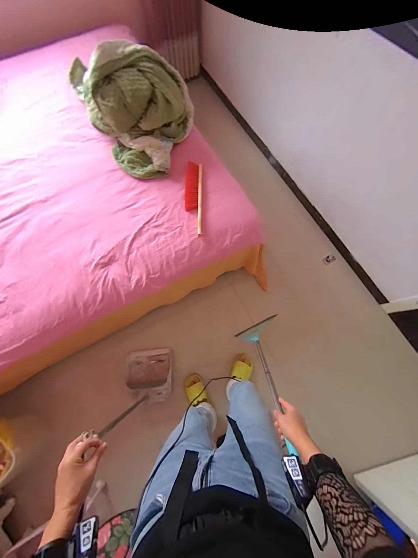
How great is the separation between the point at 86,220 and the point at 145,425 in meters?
1.241

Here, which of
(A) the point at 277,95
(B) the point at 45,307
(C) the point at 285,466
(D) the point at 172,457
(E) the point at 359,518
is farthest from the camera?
(A) the point at 277,95

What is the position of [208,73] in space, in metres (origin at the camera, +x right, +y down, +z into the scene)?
(-0.009, -1.967, 1.997)

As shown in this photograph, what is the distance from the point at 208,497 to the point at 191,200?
3.283ft

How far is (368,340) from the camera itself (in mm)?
1364

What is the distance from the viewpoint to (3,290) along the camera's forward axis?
91.1 centimetres

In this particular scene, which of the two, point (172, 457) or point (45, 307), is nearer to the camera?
point (172, 457)

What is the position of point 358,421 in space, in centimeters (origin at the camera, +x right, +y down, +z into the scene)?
(89.8, 85.4, 125.1)

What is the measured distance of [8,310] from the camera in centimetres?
88.5

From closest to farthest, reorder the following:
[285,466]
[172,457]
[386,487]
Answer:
1. [285,466]
2. [172,457]
3. [386,487]

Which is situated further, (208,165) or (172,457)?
(208,165)

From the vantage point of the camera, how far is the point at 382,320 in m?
1.350

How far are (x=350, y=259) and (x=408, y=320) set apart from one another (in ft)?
1.722

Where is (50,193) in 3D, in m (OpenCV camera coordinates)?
(-0.821, -0.441, 1.079)

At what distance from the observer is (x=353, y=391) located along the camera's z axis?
132.5 centimetres

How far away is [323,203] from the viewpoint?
59.06 inches

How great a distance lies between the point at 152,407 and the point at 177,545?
3.911 ft

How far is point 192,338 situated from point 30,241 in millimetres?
1070

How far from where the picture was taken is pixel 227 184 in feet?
3.559

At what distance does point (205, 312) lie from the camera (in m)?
1.492

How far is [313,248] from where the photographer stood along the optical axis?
1.602 meters

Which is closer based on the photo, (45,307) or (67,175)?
(45,307)

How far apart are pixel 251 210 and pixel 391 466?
4.970 ft
